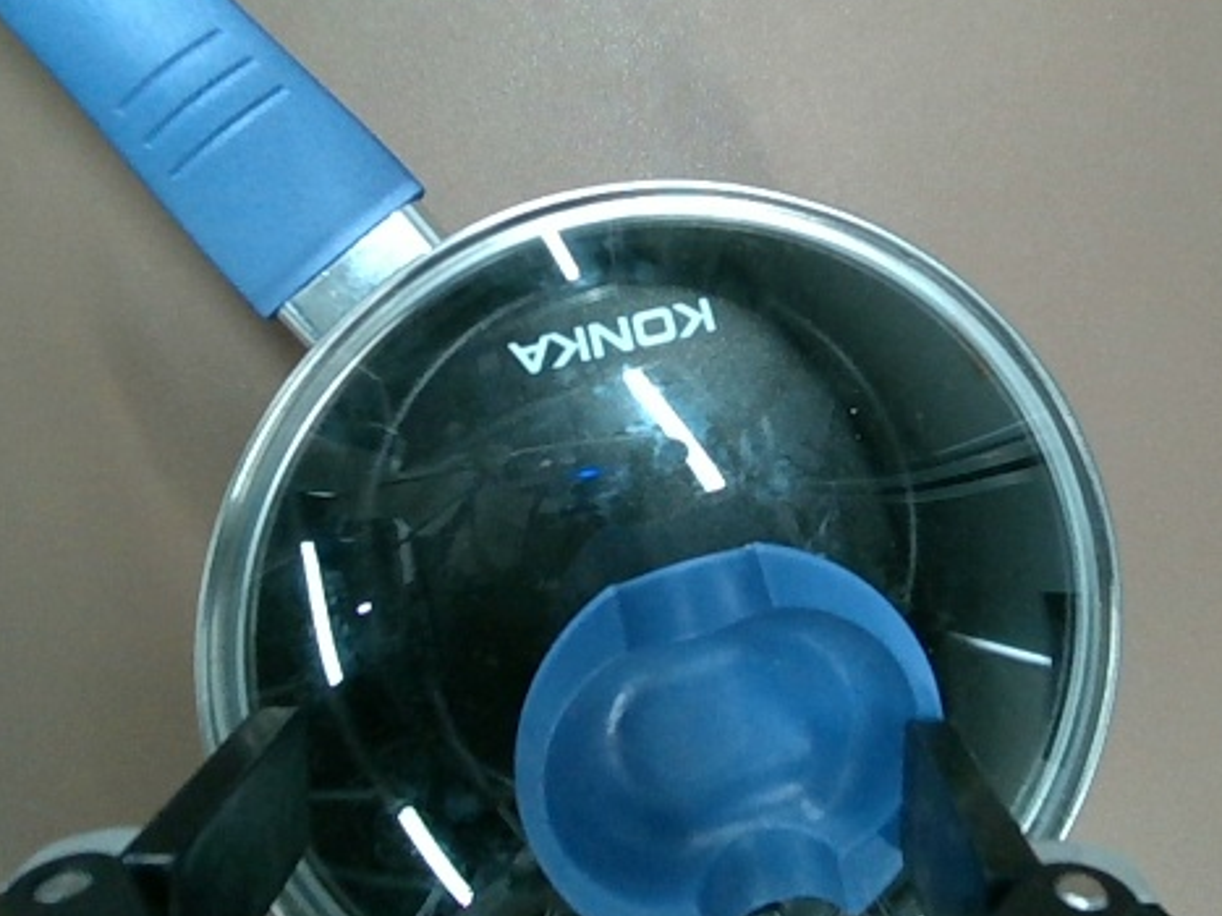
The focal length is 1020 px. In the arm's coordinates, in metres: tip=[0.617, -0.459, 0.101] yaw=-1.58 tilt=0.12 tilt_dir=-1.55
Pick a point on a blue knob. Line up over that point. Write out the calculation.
Blue knob: at (731, 744)
Going straight down, the gripper lands at: (609, 732)
Error right in the image: about 0.016 m
Error up in the image: about 0.008 m
Image right, in the arm's axes = (cos(yaw), sin(yaw)) = (cos(-1.58), sin(-1.58)) = (-0.009, -1.000)
Image up, in the arm's axes = (-sin(yaw), cos(yaw)) = (1.000, -0.009)
Move = error right * image right + error up * image up = 0.016 * (-0.009, -1.000) + 0.008 * (1.000, -0.009) = (0.008, -0.016) m
Goal = tip + move = (0.617, -0.459) + (0.008, -0.016) = (0.625, -0.475) m
Length of the move = sqrt(0.008^2 + (-0.016)^2) = 0.018 m
Lined up before moving (within 0.02 m)? 0.018 < 0.02, so yes
